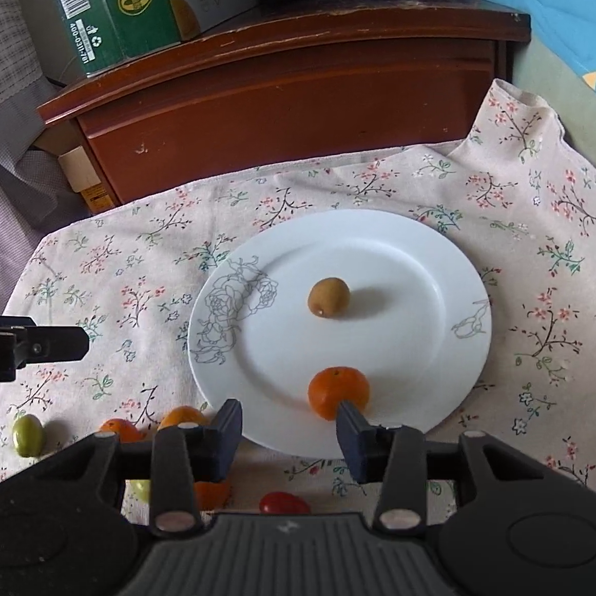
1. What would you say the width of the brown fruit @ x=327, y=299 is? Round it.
around 3 cm
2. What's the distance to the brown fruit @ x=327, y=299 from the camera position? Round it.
around 25 cm
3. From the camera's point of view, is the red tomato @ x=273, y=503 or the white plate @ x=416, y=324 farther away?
the white plate
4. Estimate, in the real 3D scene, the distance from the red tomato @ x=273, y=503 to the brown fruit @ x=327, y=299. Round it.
around 13 cm
